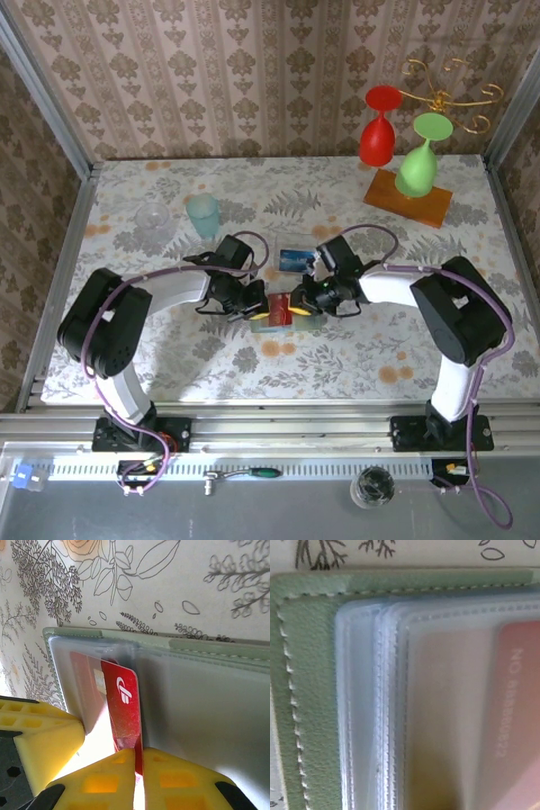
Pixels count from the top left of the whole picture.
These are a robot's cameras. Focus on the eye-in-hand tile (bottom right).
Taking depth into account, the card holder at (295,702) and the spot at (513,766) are 5 centimeters apart.
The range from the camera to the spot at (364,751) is 7 centimeters.
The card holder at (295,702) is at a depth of 7 centimeters.
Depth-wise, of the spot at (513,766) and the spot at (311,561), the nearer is the spot at (311,561).
